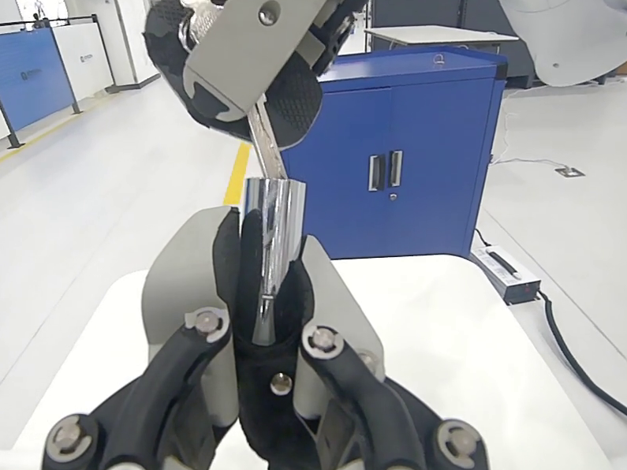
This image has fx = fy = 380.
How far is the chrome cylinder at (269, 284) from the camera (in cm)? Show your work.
True size: about 4.8 cm
Opposite edges: (267, 345), (275, 179)
Apparent size = sqrt((275 - 267)^2 + (345 - 179)^2) = 166 px
Distance = focal length * true size / apparent size = 380 * 4.8 / 166 = 11.0 cm
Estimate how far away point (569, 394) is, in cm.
100.5
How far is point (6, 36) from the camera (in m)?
3.665
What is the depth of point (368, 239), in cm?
123.2
